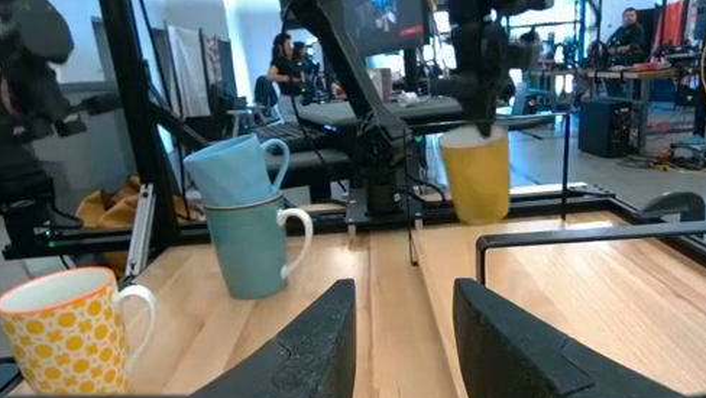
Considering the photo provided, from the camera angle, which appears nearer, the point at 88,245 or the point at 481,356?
the point at 481,356

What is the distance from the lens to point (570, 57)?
492.5 centimetres

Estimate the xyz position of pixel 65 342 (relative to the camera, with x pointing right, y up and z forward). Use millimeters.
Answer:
(-220, -110, 361)

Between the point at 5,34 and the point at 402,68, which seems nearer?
the point at 5,34

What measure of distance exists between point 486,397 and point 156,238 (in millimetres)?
772

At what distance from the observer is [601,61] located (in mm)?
4902

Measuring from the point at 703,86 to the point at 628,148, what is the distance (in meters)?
0.81

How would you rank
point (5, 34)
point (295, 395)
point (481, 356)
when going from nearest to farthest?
1. point (295, 395)
2. point (481, 356)
3. point (5, 34)

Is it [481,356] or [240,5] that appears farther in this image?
[240,5]

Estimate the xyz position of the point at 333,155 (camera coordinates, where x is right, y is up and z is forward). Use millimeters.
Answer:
(-45, 101, 1116)

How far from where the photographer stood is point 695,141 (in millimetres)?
4257

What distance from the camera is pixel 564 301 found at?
1.575 feet

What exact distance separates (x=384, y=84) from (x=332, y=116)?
30.9cm

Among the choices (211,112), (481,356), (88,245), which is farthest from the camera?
(211,112)

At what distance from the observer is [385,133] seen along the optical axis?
0.72 meters

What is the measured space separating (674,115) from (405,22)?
4.75 m

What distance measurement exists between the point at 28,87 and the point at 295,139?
2.174 feet

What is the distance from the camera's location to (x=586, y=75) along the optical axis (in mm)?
5006

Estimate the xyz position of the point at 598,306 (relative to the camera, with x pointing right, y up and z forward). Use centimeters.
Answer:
(24.9, -10.9, 46.5)

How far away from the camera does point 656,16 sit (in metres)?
4.59

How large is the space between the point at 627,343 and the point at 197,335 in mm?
421

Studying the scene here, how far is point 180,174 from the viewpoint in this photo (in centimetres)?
80.5

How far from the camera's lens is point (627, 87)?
15.848 ft
